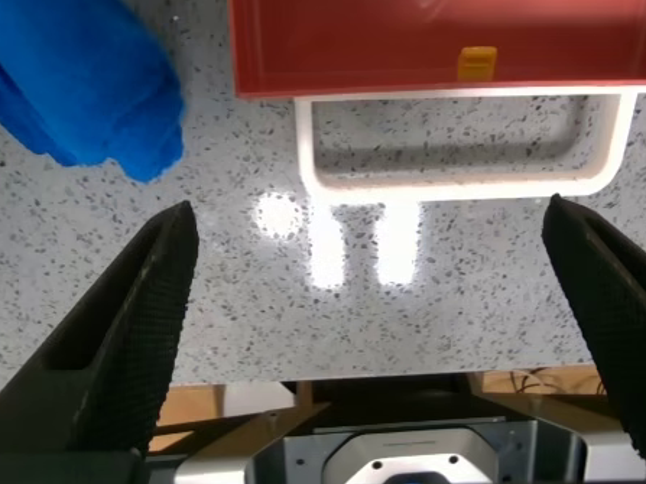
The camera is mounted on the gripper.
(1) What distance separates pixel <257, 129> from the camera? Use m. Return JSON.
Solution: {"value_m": 0.233}
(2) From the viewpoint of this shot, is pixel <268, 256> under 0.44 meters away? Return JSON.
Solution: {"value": true}
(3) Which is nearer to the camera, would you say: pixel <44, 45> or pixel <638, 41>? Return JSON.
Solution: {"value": "pixel <44, 45>"}
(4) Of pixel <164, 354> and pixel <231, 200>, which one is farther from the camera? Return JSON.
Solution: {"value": "pixel <231, 200>"}
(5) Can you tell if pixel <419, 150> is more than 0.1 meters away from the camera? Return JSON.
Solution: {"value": true}
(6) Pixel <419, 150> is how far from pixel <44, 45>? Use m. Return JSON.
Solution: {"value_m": 0.168}
